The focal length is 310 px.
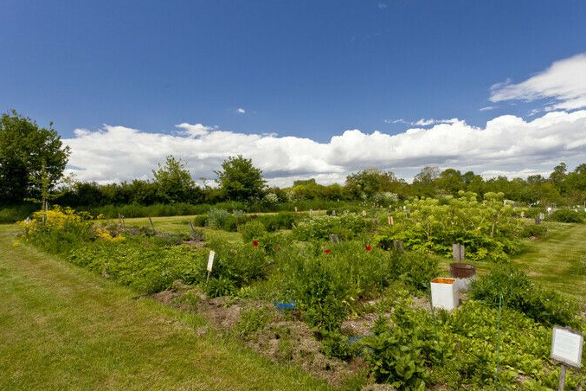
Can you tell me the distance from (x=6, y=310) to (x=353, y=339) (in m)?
5.67

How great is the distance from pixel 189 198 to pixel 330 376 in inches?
1134

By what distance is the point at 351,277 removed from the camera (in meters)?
5.29

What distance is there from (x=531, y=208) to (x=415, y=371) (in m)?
31.7

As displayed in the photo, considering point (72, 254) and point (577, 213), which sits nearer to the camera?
point (72, 254)

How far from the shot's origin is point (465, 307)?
449cm

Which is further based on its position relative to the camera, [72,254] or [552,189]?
[552,189]

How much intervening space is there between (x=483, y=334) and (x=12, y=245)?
1409 cm

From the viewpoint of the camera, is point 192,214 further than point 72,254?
Yes

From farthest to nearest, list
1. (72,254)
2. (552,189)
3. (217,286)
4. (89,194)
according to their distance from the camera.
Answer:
(552,189), (89,194), (72,254), (217,286)

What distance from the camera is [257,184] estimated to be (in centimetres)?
2935

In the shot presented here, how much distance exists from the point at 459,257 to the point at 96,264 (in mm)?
8670

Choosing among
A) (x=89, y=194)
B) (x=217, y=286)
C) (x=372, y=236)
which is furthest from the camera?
(x=89, y=194)

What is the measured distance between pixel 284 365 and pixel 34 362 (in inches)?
116

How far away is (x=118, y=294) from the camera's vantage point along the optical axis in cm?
579

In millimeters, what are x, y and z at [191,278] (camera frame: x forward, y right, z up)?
(6256, -2075, -1693)

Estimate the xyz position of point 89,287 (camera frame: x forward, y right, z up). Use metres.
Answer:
(6.24, -4.16, -1.89)

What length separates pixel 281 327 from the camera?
4.12m

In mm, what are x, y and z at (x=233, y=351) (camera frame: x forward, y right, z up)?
(3736, -730, -1905)

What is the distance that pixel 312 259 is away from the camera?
5456 millimetres

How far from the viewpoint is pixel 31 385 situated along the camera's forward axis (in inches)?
125

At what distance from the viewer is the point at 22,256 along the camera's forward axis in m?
9.13

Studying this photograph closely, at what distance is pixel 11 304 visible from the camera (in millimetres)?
5398
